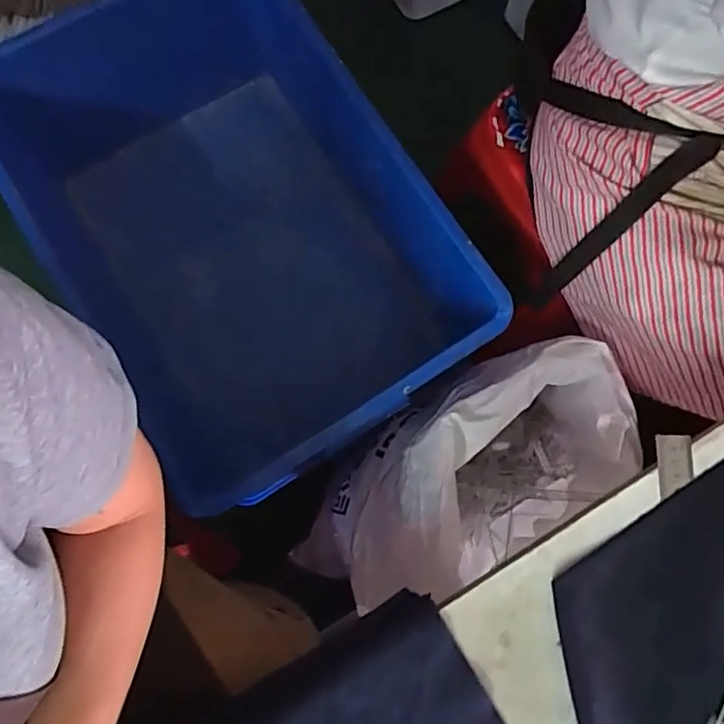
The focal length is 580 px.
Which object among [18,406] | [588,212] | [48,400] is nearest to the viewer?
[18,406]

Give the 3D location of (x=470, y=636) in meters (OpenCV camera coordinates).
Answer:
(0.076, 0.190, 0.403)

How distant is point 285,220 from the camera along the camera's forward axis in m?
0.87

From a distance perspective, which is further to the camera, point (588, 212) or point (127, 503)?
point (588, 212)

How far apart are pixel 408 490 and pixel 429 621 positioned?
20.8 cm

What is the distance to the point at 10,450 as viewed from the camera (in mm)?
231

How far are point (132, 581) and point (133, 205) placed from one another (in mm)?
667

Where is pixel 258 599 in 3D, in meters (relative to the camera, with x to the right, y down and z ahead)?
(-0.100, 0.230, 0.571)

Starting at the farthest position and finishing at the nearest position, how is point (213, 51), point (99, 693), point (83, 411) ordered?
point (213, 51) > point (99, 693) > point (83, 411)

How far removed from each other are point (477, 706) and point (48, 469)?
31.2 cm

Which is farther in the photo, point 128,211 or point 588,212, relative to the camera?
point 128,211

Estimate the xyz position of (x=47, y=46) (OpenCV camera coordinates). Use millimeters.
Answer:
(-426, -429, 787)

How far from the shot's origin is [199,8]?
76.5 cm

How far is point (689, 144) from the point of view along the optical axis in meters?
0.47

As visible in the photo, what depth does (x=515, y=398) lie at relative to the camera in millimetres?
584

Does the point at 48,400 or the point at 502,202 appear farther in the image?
the point at 502,202

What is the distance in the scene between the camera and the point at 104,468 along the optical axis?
326 mm

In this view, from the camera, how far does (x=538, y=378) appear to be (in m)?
0.59

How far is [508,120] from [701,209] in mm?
279

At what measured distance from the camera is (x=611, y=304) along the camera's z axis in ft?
1.93

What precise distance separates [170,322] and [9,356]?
2.240 feet

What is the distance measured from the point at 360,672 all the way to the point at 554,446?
0.55 metres

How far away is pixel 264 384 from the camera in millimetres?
842
